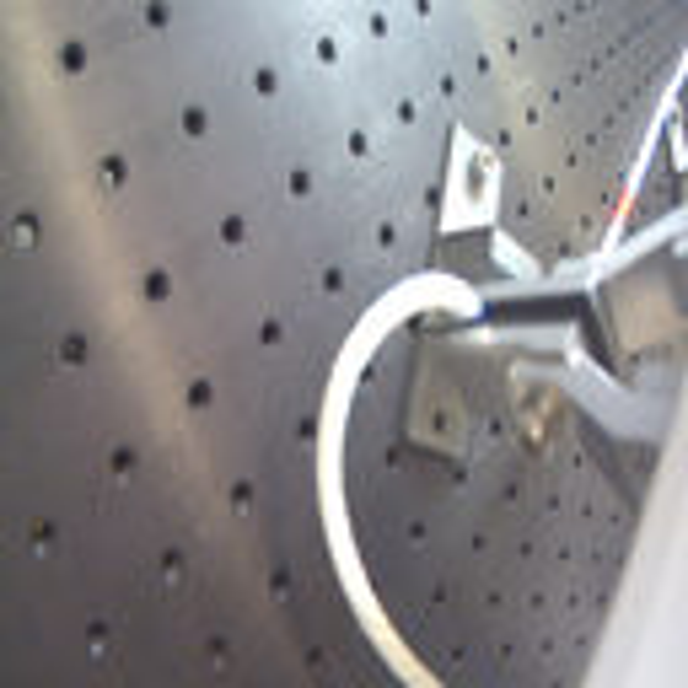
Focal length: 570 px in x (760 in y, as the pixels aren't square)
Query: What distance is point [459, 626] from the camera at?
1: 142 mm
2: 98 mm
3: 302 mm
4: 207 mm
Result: 4
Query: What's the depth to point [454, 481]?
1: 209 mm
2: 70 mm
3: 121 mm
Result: 1
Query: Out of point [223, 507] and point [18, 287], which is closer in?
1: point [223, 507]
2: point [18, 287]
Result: 2
